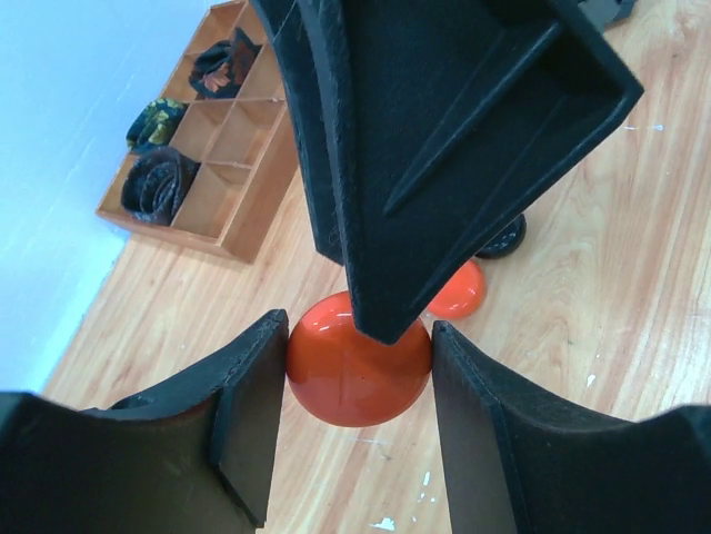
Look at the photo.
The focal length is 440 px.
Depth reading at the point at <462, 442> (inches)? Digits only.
4
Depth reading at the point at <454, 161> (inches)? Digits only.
4
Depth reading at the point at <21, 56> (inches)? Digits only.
19
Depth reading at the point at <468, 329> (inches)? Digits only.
13
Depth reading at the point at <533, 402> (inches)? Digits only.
3
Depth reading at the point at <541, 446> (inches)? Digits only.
2
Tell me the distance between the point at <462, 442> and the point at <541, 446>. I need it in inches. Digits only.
2
